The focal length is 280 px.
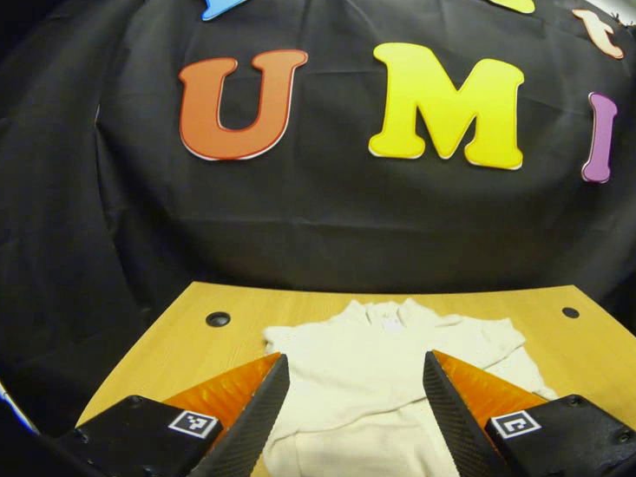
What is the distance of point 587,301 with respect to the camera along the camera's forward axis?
0.43 meters

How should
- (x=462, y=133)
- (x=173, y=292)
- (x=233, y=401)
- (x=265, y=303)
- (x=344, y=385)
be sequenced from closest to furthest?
1. (x=233, y=401)
2. (x=344, y=385)
3. (x=462, y=133)
4. (x=265, y=303)
5. (x=173, y=292)

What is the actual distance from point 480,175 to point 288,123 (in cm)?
40.7

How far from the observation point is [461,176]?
0.49 m

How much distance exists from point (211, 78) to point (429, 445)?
0.81m

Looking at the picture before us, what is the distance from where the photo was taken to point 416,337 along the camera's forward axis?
43.5cm

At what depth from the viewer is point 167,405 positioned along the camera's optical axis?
0.246ft

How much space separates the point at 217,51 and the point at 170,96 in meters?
0.16

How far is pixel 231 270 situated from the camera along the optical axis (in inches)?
25.43

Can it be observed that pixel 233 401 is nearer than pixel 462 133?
Yes

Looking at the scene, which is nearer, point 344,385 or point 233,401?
point 233,401

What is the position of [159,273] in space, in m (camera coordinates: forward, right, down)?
(0.675, -0.444, 0.105)

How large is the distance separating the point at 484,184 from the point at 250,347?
57.0 centimetres

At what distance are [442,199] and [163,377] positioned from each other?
2.068 feet

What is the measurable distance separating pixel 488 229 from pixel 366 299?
0.32m

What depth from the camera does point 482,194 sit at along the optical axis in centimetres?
49.4

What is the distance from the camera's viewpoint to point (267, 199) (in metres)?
0.57

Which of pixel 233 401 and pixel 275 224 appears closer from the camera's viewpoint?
pixel 233 401

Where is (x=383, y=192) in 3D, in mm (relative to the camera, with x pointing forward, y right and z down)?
(527, 126, -104)

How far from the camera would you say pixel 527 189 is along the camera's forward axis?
1.545 ft

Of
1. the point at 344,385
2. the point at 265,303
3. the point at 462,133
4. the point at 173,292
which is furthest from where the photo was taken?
the point at 173,292

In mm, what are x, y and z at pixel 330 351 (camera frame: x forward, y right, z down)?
(386, 13, 192)

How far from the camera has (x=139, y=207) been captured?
0.61m
